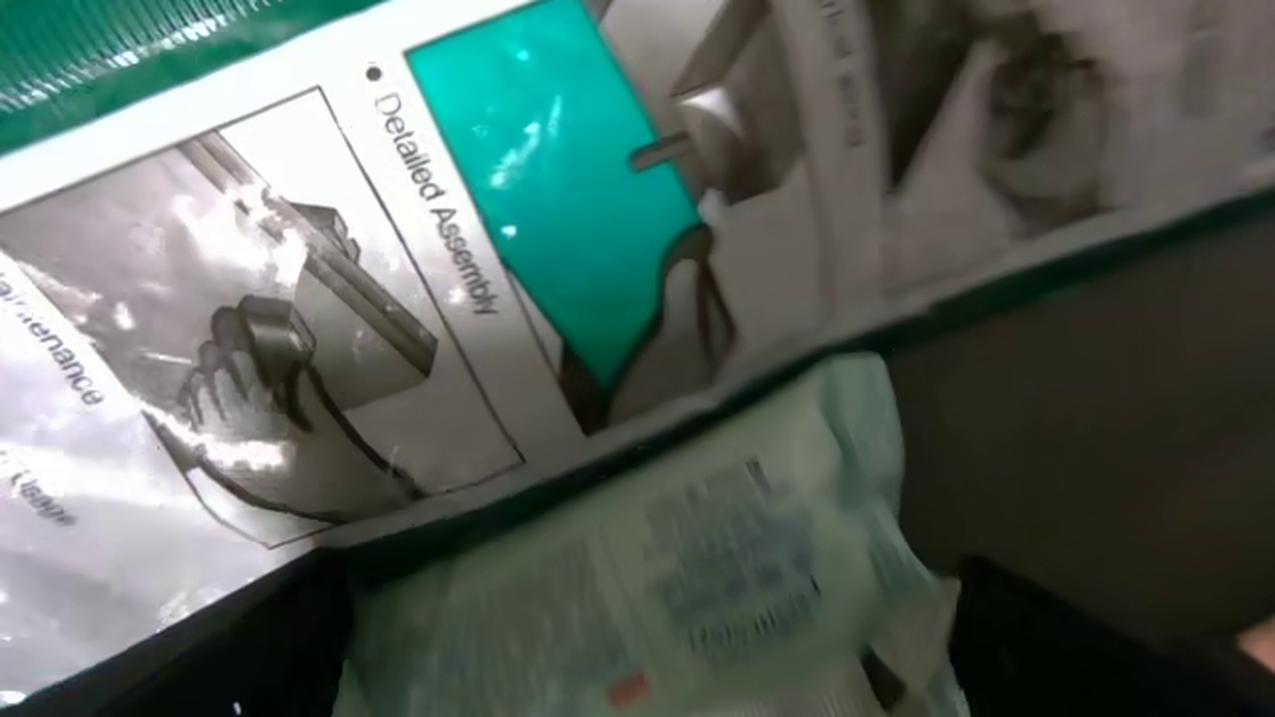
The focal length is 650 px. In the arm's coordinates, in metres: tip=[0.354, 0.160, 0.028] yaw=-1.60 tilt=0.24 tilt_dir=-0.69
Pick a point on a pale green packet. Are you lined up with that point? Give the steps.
Pale green packet: at (702, 594)
Spot straight below the gripper: (635, 587)
Gap right in the image: about 0.008 m
Gap up in the image: about 0.004 m
Image right, in the arm's axes = (cos(yaw), sin(yaw)) = (cos(-1.60), sin(-1.60)) = (-0.029, -1.000)
Image up, in the arm's axes = (-sin(yaw), cos(yaw)) = (1.000, -0.029)
Move = gap right * image right + gap up * image up = 0.008 * (-0.029, -1.000) + 0.004 * (1.000, -0.029) = (0.004, -0.008) m
Target = tip + move = (0.354, 0.160) + (0.004, -0.008) = (0.358, 0.152) m
Length of the move = sqrt(0.004^2 + (-0.008)^2) = 0.009 m
Lined up (within 0.02 m)? 0.009 < 0.02, so yes
